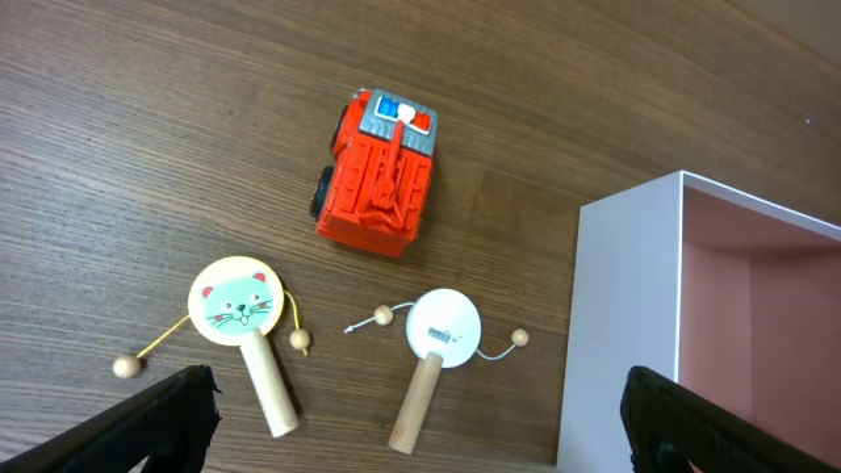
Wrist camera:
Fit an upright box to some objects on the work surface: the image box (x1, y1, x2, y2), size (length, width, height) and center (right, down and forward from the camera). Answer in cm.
1. red toy truck: [310, 89, 438, 256]; [8.2, 5.3, 7.4]; [-2.9, -3.3, 24.6] cm
2. wooden rattle drum: [113, 256, 310, 438]; [9.5, 8.0, 1.8]; [-10.1, 5.4, 23.5] cm
3. wooden rattle drum: [388, 289, 528, 455]; [10.5, 6.3, 1.6]; [0.8, 7.3, 26.8] cm

